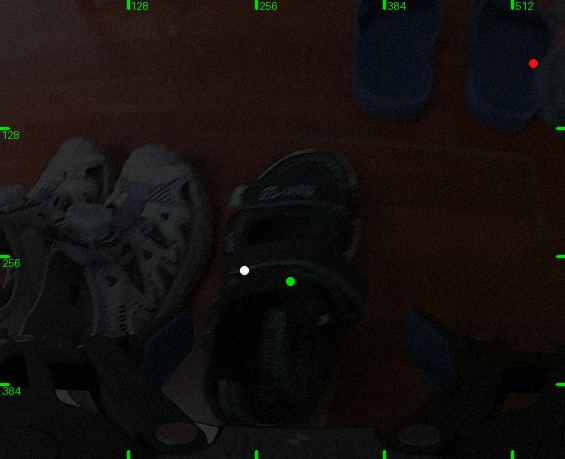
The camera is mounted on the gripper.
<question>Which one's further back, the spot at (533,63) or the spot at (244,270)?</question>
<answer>That's the spot at (533,63).</answer>
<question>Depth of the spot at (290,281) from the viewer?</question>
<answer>Estimated at 187mm.</answer>
